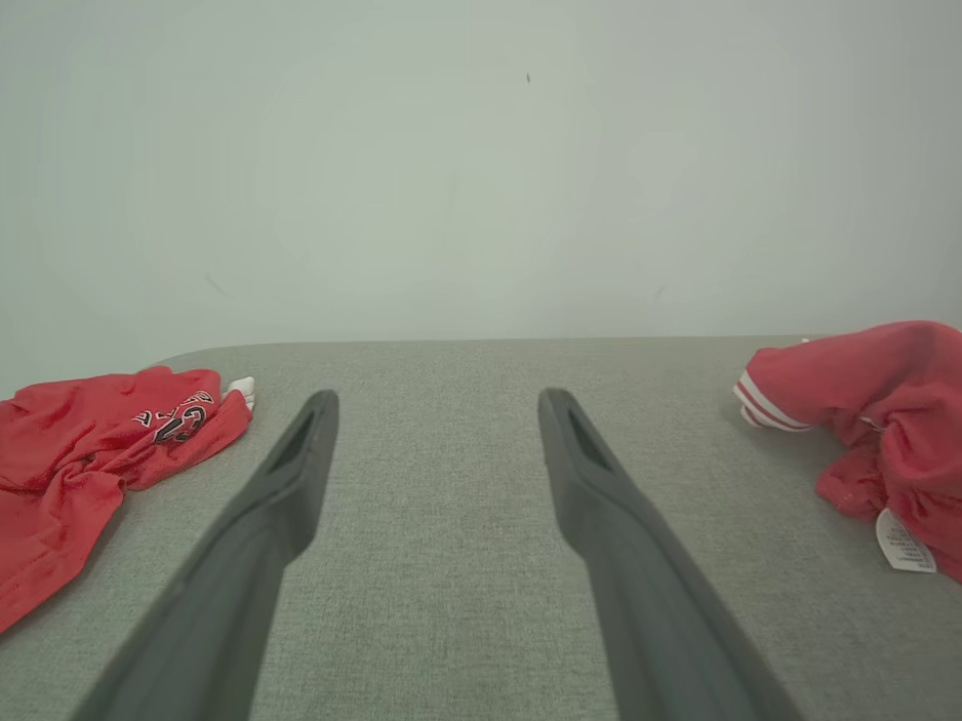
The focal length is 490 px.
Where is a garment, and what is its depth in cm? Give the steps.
Position in the image: (924, 440)
Edge pixels: (885, 557), (949, 327)
Span in the image = sqrt((949 - 885)^2 + (557 - 327)^2) = 239 px
Real span: about 11.6 cm
Distance from the camera = focal length * real span / span in the image = 490 * 11.6 / 239 = 23.8 cm
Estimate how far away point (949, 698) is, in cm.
17.9
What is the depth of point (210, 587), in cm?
6.5
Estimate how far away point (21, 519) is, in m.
0.274
